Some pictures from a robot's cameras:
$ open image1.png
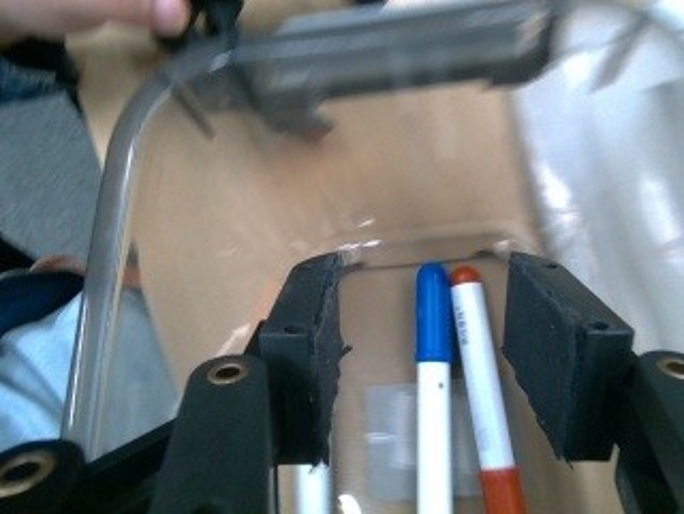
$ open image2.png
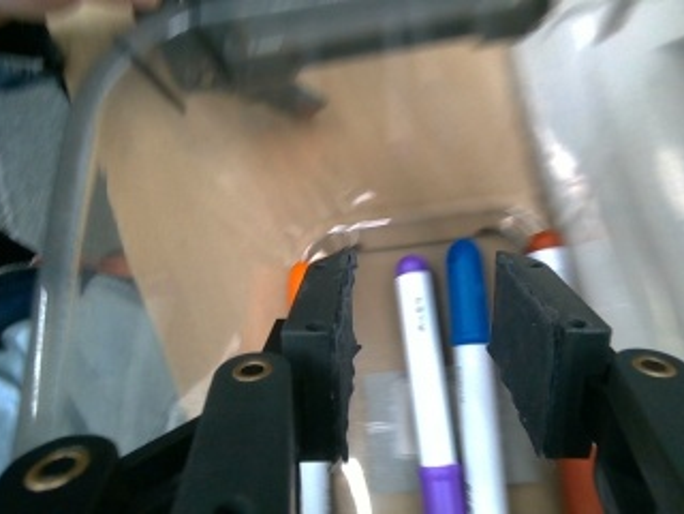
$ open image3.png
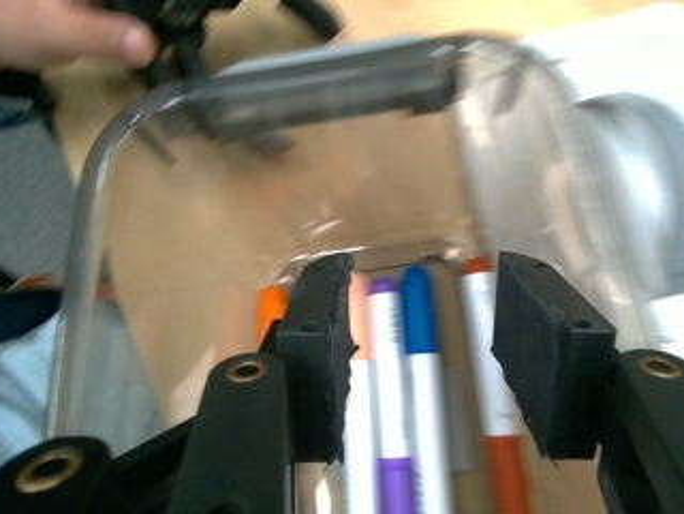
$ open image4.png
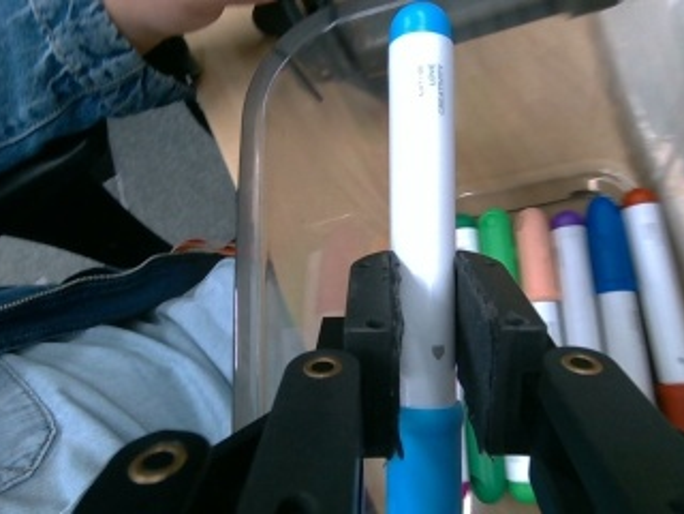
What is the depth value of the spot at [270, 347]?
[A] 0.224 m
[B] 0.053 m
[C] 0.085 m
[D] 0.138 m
[D] 0.138 m

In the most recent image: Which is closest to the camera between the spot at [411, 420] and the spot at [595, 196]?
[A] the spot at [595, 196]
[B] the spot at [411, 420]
[B] the spot at [411, 420]

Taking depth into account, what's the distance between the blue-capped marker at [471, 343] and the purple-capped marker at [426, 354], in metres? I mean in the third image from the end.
0.019 m

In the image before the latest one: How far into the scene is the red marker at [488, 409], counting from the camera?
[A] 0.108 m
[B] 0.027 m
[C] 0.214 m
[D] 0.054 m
[C] 0.214 m

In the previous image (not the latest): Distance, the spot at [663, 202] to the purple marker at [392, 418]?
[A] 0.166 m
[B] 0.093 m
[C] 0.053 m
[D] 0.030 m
[A] 0.166 m

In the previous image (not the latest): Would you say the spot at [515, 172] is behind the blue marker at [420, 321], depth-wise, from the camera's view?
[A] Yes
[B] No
[B] No

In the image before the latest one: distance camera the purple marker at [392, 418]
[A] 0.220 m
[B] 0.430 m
[A] 0.220 m

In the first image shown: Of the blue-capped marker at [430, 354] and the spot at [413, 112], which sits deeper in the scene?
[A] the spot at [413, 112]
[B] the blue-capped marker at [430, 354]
[A] the spot at [413, 112]

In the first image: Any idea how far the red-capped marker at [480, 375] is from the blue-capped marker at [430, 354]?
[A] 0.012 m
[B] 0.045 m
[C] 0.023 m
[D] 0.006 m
[C] 0.023 m

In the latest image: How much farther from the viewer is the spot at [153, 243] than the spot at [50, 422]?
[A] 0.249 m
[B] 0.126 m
[A] 0.249 m

